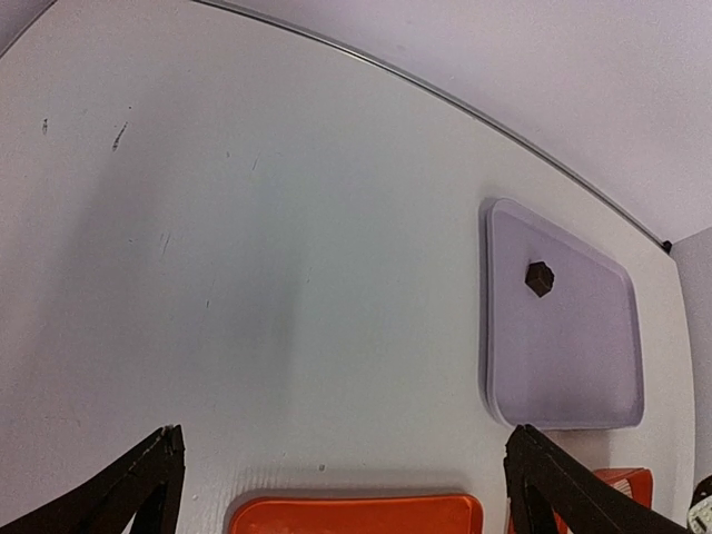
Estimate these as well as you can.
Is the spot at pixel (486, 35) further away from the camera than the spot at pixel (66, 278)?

yes

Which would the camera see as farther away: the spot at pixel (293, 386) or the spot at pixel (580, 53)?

spot at pixel (580, 53)

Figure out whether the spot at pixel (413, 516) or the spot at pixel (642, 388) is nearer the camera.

spot at pixel (413, 516)

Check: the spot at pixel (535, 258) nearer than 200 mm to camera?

no

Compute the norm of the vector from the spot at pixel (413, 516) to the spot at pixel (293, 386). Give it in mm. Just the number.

127

